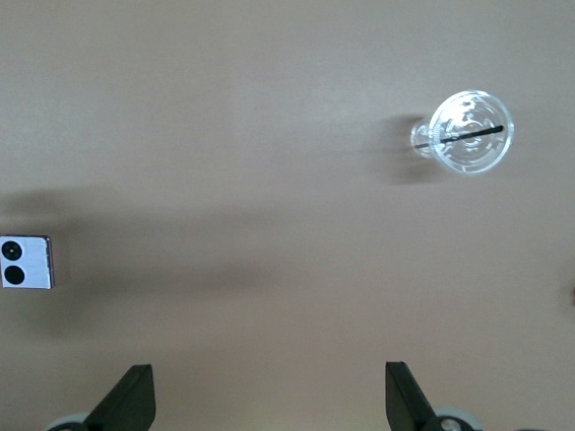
### Distance from the surface at (x=395, y=305) to the surface at (x=436, y=376), in inches? Format: JSON
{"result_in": 5.9}

### Give me the depth of the surface at (x=554, y=300). Answer in inches. Format: JSON
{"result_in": 24.4}

### Does the surface at (x=366, y=325) fall at a range of less than 40 inches from the camera? Format: JSON
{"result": true}

### Distance, the surface at (x=568, y=264) to the surface at (x=202, y=250), in inches? Format: JSON
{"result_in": 23.0}

### How far does the camera sit from the surface at (x=202, y=250), in inches? Format: JSON
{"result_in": 24.7}

